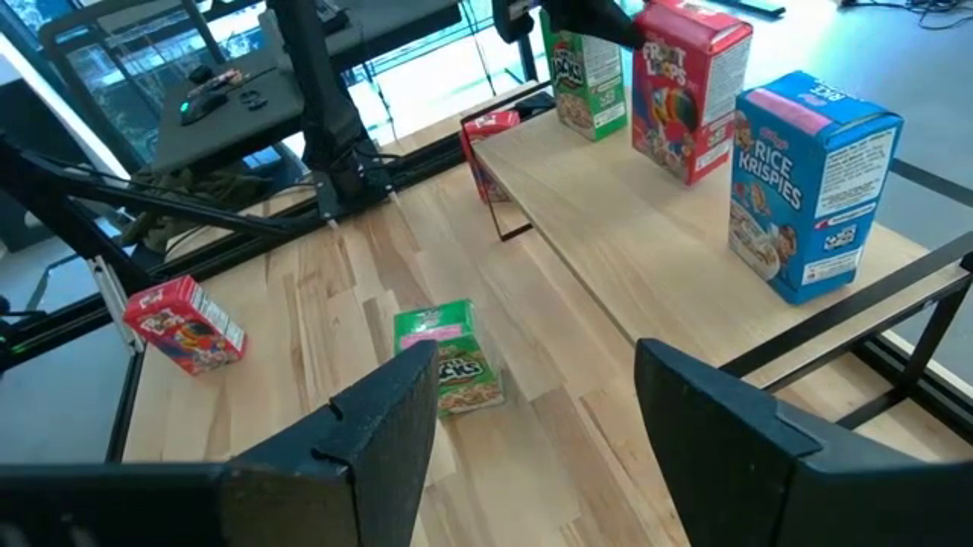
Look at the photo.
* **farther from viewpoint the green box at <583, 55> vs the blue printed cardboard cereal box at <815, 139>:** green box
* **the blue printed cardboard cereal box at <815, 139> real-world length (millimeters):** 124
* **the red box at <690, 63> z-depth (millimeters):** 330
